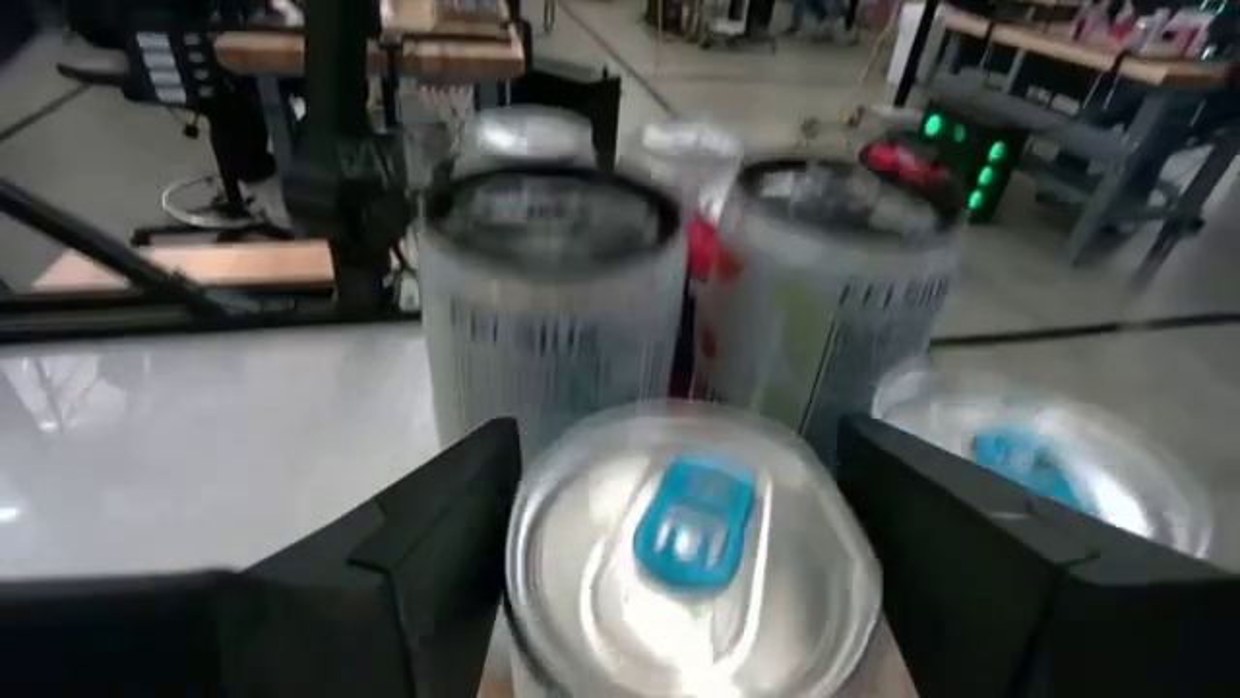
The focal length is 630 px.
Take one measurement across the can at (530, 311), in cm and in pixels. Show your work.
Actual size: about 5.4 cm
Opposite edges: (423, 311), (679, 311)
Apparent size = 679 - 423 = 256 px
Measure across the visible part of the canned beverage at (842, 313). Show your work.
Actual size: about 5.3 cm
Opposite edges: (713, 264), (926, 345)
Apparent size = sqrt((926 - 713)^2 + (345 - 264)^2) = 228 px
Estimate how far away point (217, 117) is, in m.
1.866
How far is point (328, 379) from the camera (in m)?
0.592
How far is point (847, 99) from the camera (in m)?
3.965
